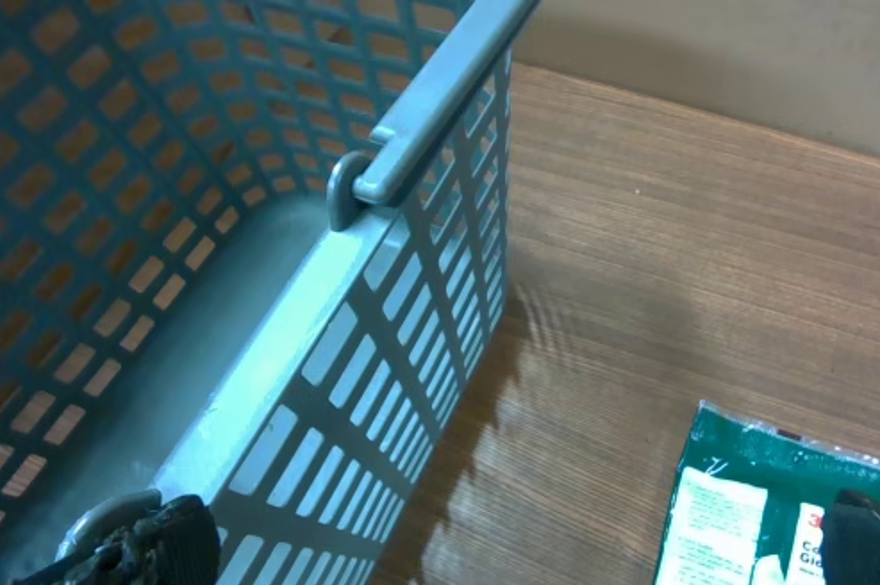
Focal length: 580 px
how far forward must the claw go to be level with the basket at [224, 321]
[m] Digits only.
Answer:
0.305
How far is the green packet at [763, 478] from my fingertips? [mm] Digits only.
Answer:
315
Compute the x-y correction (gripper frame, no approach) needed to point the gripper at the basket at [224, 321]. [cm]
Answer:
left by 21.5 / down by 11.1
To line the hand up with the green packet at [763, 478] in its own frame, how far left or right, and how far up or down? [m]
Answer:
right by 0.153 / down by 0.175
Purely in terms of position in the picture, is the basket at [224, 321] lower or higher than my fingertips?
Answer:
higher
